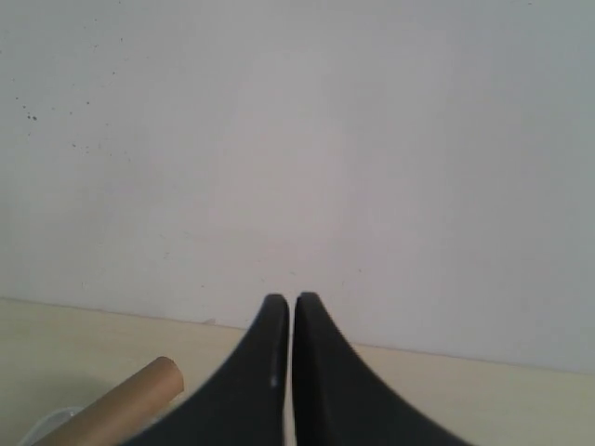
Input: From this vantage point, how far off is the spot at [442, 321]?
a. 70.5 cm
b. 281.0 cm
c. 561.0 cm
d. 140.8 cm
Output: a. 70.5 cm
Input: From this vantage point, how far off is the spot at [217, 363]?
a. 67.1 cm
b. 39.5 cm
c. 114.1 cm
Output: a. 67.1 cm
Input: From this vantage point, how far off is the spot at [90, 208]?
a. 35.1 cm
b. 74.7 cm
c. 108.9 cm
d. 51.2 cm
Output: b. 74.7 cm
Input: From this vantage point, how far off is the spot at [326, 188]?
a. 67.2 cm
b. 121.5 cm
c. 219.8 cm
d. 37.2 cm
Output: a. 67.2 cm
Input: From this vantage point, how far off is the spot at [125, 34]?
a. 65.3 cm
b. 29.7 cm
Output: a. 65.3 cm
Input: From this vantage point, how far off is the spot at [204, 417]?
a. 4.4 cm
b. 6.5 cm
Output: b. 6.5 cm
